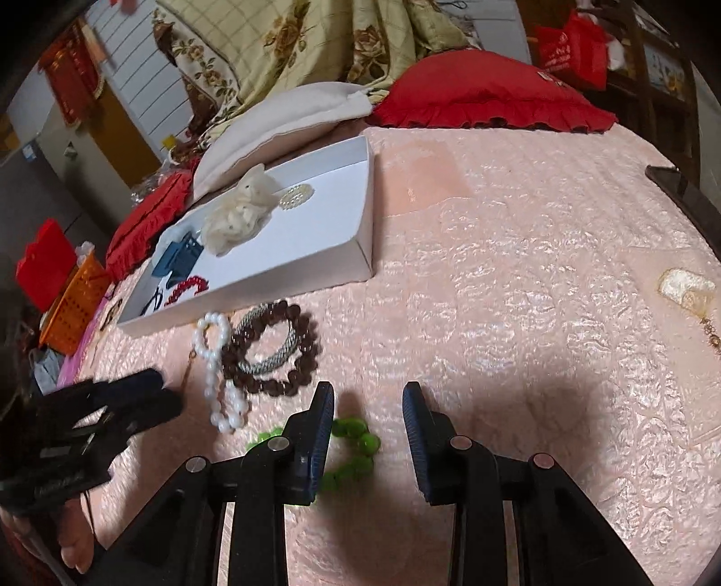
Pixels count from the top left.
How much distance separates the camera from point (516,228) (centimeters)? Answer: 16.0
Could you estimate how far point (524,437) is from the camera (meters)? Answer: 0.096
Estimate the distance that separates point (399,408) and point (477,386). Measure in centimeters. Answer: 3.8
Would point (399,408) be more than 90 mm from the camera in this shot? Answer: Yes.
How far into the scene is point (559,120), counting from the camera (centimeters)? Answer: 21.4
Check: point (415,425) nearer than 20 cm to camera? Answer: Yes.
